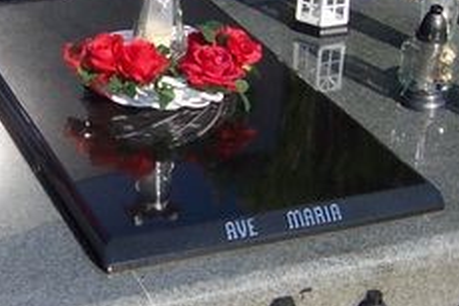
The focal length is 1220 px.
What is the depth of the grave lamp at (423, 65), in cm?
283.5
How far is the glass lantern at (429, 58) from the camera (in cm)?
283.5
